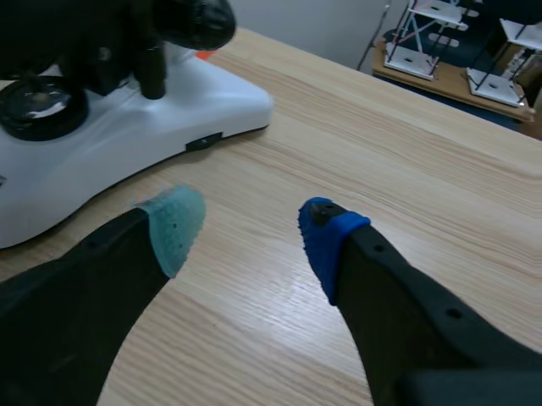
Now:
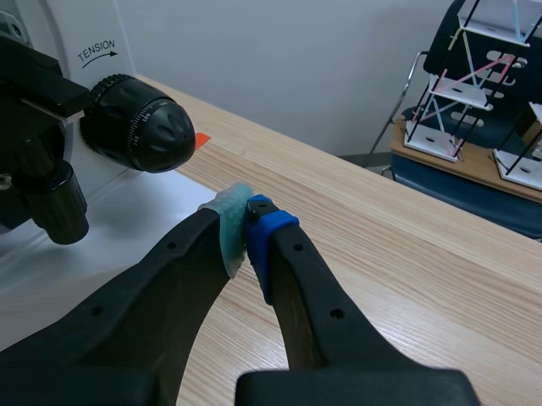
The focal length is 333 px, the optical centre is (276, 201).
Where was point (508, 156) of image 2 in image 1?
[479, 73]
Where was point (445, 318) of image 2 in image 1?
[416, 169]
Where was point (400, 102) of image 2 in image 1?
[381, 24]
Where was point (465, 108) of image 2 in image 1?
[441, 28]
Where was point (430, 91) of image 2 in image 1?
[410, 10]
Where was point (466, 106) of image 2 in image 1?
[442, 26]
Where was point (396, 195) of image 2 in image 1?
[380, 88]
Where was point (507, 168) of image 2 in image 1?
[477, 84]
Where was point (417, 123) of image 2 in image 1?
[397, 44]
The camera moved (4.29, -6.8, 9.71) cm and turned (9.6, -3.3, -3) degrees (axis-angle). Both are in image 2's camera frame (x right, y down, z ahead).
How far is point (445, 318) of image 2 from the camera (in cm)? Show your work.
Match in image 1: (416, 169)
Lens distortion: small
With the camera's turn undone = (416, 169) rotated by (-9.6, 3.3, 3) degrees = (439, 233)
Shift in y = 233 - 318 = -85 px
Pixels from centre = 233 - 201 = 32 px
Depth = (focal length * move down - pixels from centre * move ahead) / shift = (333 * (-6.8) - 32 * 9.71) / (-85) = (-2264.4 - 310.72) / (-85) = -2575.12 / (-85) = 30.3 cm
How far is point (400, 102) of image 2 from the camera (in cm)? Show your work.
Match in image 1: (381, 24)
Lens distortion: small
With the camera's turn undone = (381, 24) rotated by (-9.6, 3.3, 3) degrees = (402, 93)
Shift in y = 93 - 102 = -9 px, too small to triangulate
Depth by eye ≈ 115.9 cm
